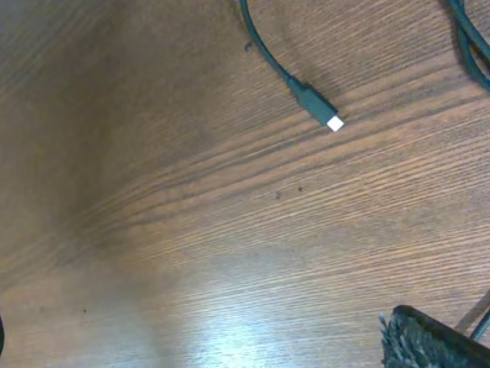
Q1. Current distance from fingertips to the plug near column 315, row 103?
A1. About 17.4 cm from the plug near column 315, row 103.

